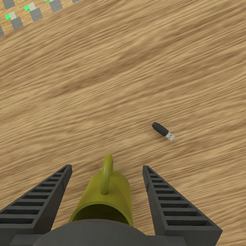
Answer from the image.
Question: For this image, determine the depth of the mug located at (110, 197). [centimetres]
Answer: 14.4 centimetres

Question: What's the depth to the plug located at (162, 130), in centimetres?
Answer: 20.0 centimetres

Question: how far is it the mug located at (110, 197) to the plug located at (162, 130)
[centimetres]
Answer: 11.3 centimetres

Question: distance camera the surface at (219, 112)
[centimetres]
Answer: 21.1 centimetres

Question: Where along the depth axis is the surface at (244, 237), counting from the camera, in centimetres?
Answer: 21.9 centimetres

Question: Along the viewing direction, how far away is the surface at (228, 21), in centimetres?
Answer: 20.5 centimetres

